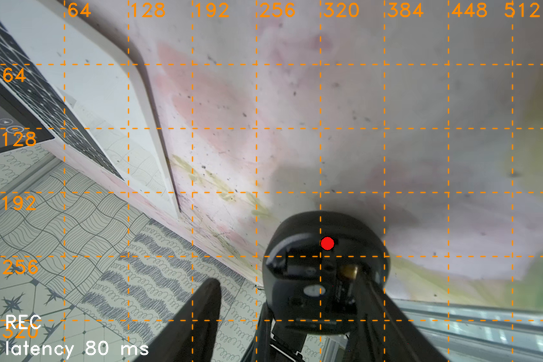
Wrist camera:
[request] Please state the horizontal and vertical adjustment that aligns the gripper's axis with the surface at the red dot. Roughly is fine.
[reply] right: 0.02 meters; up: 0.02 meters
